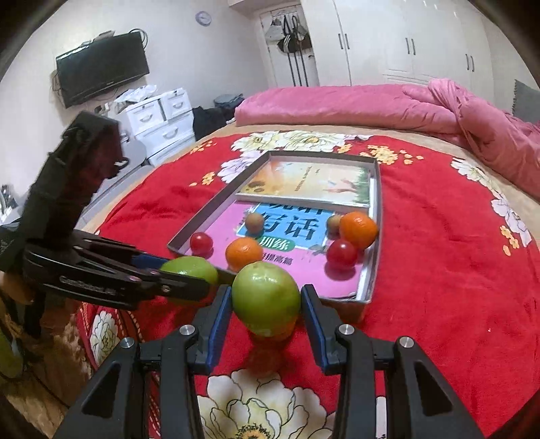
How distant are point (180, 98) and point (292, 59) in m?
2.310

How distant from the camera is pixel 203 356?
0.209 feet

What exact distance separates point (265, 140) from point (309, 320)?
52.4 centimetres

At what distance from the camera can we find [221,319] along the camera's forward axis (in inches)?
3.46

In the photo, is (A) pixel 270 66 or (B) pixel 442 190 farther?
(A) pixel 270 66

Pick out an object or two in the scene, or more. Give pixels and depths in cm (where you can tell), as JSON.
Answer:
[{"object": "wall TV", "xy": [101, 68]}, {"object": "pink quilt", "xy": [371, 105], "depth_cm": 55.4}, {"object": "tray", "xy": [379, 203], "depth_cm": 23.7}]

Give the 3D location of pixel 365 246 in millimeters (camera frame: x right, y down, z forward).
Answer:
(100, 10, 196)

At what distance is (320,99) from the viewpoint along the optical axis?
655 mm

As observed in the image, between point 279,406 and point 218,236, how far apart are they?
21.8cm

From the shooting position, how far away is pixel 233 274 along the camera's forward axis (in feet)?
0.599

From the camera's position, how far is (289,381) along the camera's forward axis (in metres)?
0.137

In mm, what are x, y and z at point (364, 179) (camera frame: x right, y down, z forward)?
(162, -95, 311)

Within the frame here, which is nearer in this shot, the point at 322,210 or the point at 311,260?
the point at 311,260

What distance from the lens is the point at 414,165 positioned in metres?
0.313

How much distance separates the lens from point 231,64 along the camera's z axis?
203.0 cm

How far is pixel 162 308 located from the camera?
20.7cm

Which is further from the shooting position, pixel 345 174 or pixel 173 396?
pixel 345 174

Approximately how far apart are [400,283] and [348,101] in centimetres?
70.8
